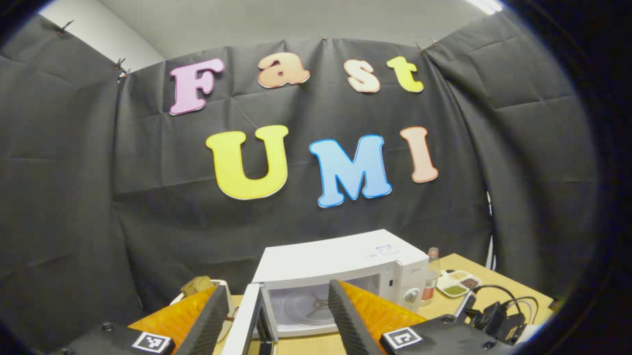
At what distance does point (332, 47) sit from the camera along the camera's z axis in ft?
3.453

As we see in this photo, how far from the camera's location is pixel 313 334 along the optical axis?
49.0 cm

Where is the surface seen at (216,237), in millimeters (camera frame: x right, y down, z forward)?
(-394, 277, 776)

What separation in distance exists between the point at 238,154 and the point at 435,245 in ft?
3.579

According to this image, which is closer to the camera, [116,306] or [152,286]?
[116,306]

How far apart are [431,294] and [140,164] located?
126.9 centimetres

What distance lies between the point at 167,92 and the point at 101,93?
1.269 ft

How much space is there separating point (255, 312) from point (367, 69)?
1319mm

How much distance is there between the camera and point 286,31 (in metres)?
1.888

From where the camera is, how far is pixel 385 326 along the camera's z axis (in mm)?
80

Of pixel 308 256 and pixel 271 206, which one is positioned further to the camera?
pixel 271 206

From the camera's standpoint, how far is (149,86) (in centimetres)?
80.9

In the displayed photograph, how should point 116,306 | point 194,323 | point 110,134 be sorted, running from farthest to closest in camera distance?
point 110,134
point 116,306
point 194,323

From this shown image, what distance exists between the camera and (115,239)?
22.69 inches

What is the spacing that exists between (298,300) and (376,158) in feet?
2.460

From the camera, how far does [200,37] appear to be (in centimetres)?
172.2

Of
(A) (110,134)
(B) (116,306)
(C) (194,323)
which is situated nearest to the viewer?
(C) (194,323)

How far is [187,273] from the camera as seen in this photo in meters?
0.716

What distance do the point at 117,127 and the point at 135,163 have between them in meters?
0.259

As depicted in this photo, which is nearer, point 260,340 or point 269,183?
point 260,340

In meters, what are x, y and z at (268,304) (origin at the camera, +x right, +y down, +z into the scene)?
(-0.101, 0.356, 0.443)

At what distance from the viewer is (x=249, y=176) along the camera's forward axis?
86.6 centimetres

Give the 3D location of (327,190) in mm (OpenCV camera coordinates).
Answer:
(52, 60, 929)
